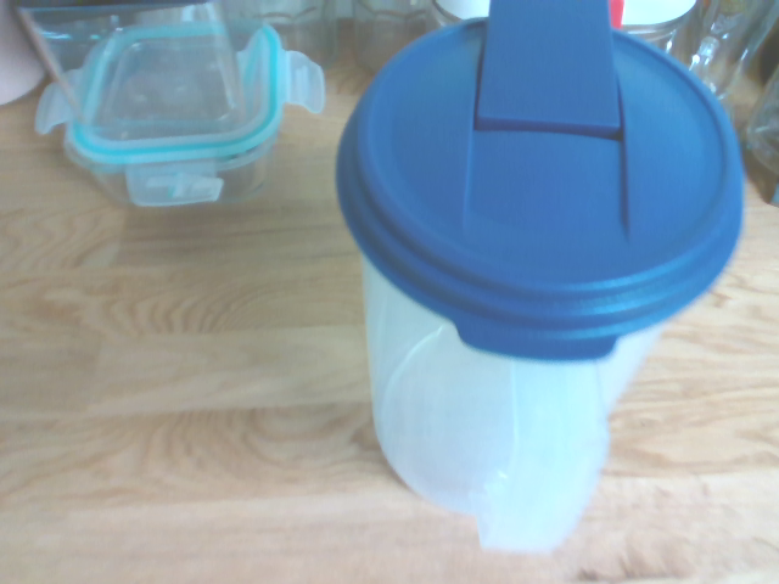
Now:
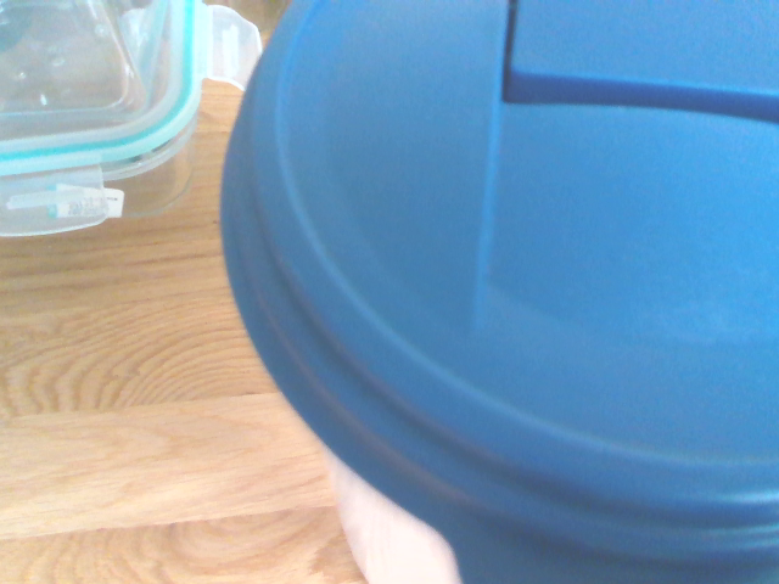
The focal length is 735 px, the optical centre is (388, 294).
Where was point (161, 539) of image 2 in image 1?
[245, 418]
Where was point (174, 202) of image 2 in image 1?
[254, 193]
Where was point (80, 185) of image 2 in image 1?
[198, 172]
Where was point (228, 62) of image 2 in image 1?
[300, 92]
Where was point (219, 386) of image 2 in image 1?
[286, 320]
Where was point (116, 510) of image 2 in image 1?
[214, 398]
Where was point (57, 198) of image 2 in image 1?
[178, 182]
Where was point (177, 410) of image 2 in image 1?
[256, 335]
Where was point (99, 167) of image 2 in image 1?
[208, 160]
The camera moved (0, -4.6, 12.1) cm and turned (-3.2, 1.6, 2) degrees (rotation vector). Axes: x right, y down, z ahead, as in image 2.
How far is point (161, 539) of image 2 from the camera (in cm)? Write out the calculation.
In image 1: (245, 418)
Lens distortion: small
With the camera's turn undone = (245, 418) rotated by (3.2, -1.6, -2) degrees = (229, 382)
Disparity in y = 382 - 539 = -157 px
Pixels from centre = 382 - 294 = 88 px
Depth = (focal length * move down - pixels from centre * move ahead) / disparity = (735 * (-4.6) - 88 * 12.1) / (-157) = (-3381 - 1064.8) / (-157) = -4445.8 / (-157) = 28.3 cm
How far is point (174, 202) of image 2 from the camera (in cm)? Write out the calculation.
In image 1: (254, 193)
Lens distortion: small
With the camera's turn undone = (254, 193) rotated by (3.2, -1.6, -2) degrees = (227, 155)
Disparity in x = 227 - 174 = 53 px
Pixels from centre = 227 - 388 = -161 px
Depth = (focal length * move right - pixels from centre * move ahead) / disparity = (735 * 0 - (-161) * 12.1) / 53 = (0 - (-1948.1)) / 53 = 1948.1 / 53 = 36.8 cm
